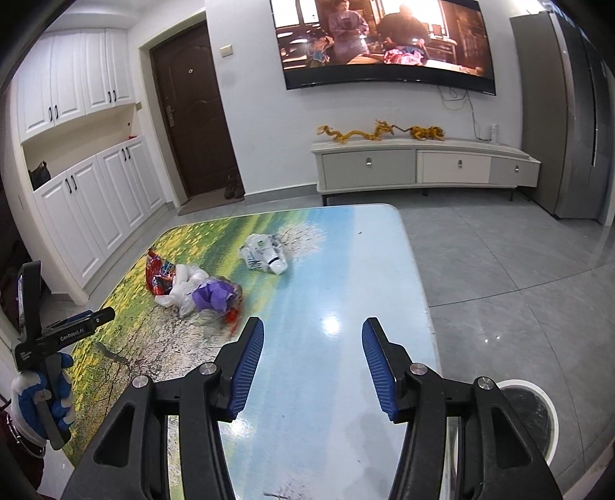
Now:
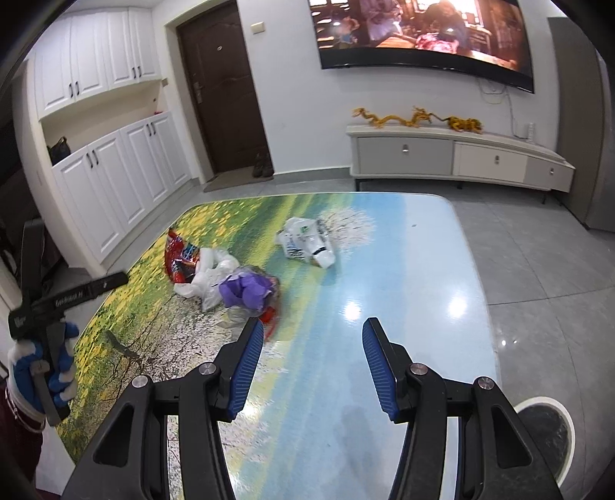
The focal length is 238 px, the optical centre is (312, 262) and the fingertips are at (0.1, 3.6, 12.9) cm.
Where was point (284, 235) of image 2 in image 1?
[245, 250]
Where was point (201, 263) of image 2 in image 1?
[177, 277]
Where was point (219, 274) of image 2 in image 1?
[192, 285]
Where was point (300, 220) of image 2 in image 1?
[257, 236]
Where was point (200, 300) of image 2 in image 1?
[177, 309]
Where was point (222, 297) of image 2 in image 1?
[195, 304]
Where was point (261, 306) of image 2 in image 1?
[225, 307]
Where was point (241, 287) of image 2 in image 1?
[209, 292]
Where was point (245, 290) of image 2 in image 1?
[212, 295]
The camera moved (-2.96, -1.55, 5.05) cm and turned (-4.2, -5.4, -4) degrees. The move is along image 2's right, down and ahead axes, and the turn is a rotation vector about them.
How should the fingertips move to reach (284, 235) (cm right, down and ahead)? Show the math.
Match in image 1: (245, 250)
Lens distortion: too large to triangulate
Depth ≈ 31.6 cm
Right of the camera = (x − centre x) × depth / focal length = (284 − 312) × 31.6 / 238 = -3.7 cm
Down from the camera = (y − centre y) × depth / focal length = (235 − 262) × 31.6 / 238 = -3.6 cm
Offset = (right, down, depth) − fingertips = (-3.7, -3.6, 31.6) − (0.1, 3.6, 12.9) = (-3.8, -7.2, 18.7) cm
Would closing now pinch that exact spot? no
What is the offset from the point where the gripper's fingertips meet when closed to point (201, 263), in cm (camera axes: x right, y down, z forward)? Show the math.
Match in image 1: (177, 277)
Lens distortion: too large to triangulate
Depth ≈ 28.8 cm
Right of the camera ≈ -14.6 cm
Down from the camera ≈ 0.1 cm
Offset = (right, down, depth) − fingertips = (-14.6, 0.1, 28.8) − (0.1, 3.6, 12.9) = (-14.7, -3.5, 15.9) cm
Would closing now pinch that exact spot? no
